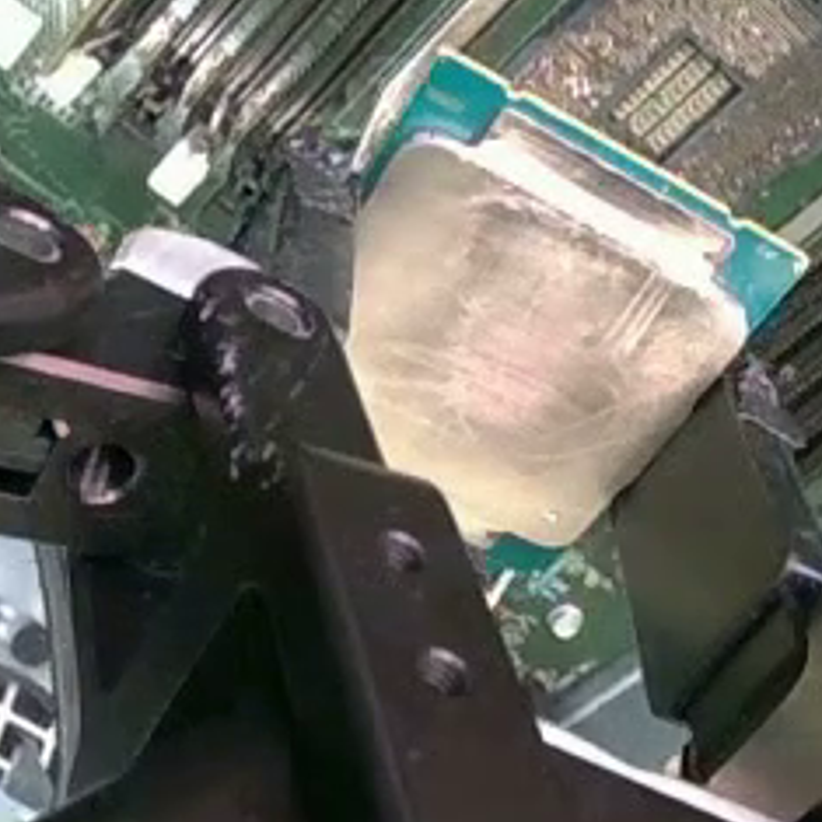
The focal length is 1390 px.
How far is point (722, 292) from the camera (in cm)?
14.3
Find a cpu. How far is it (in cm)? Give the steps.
Location: (543, 323)
Edge pixels: (358, 221), (678, 422)
Span in pixels = sqrt((678 - 358)^2 + (422 - 221)^2) = 378 px
True span ≈ 4.1 cm
Depth = focal length * true span / span in pixels = 1390 * 4.1 / 378 = 15.1 cm
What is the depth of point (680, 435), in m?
0.151
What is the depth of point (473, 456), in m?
0.154
